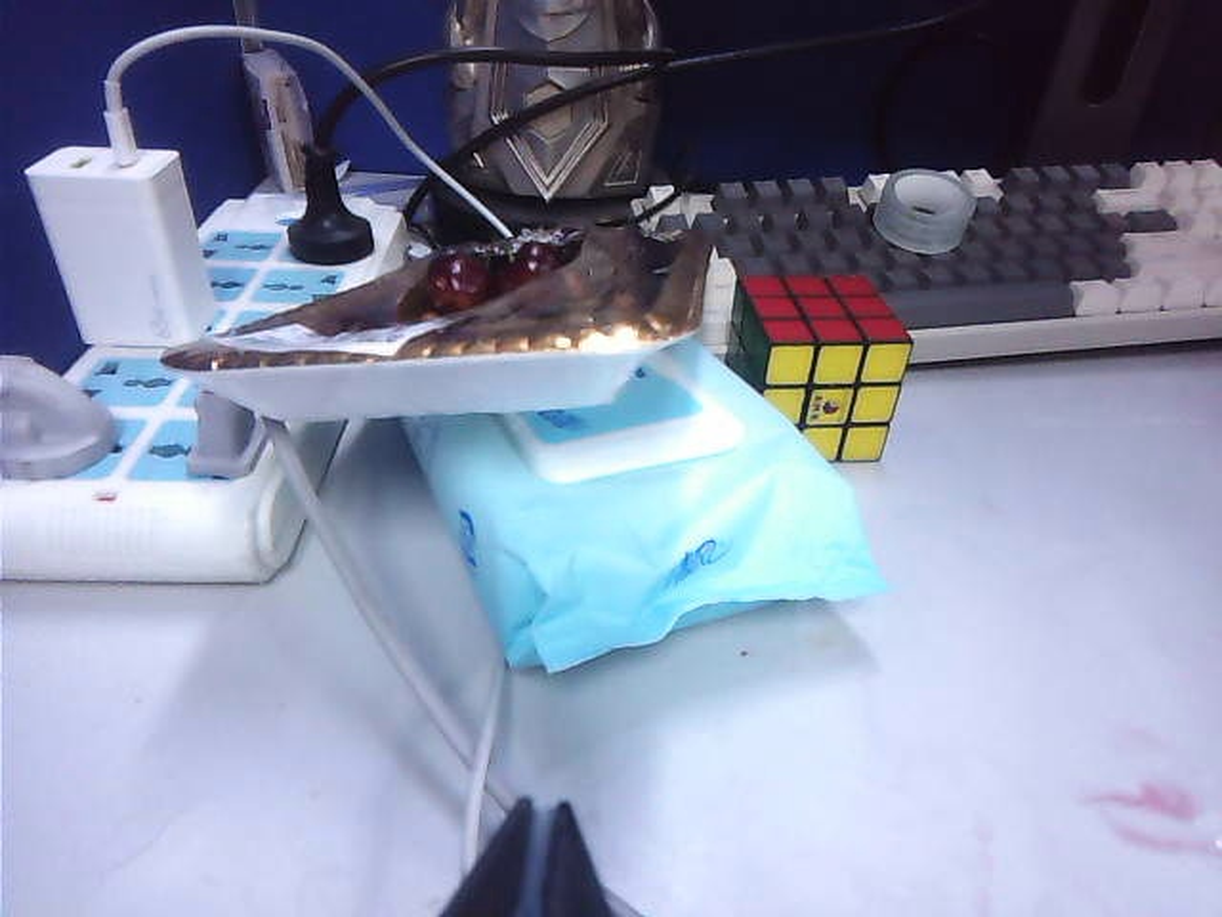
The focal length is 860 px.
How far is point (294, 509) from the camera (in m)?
0.30
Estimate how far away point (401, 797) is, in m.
0.23
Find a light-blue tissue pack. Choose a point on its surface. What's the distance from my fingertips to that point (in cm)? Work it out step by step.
Where the fingertips would meet: at (542, 808), depth ≈ 9.5 cm
Light-blue tissue pack: at (592, 568), depth ≈ 24.4 cm
Ahead = object depth - fingertip depth = 24.4 - 9.5 = 14.9 cm
Right of the fingertips ≈ 0.0 cm
Down from the fingertips ≈ -0.8 cm
Distance = √(ahead² + right² + down²) = √(14.9² + 0.0² + (-0.8)²) = 14.9 cm
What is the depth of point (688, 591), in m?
0.25
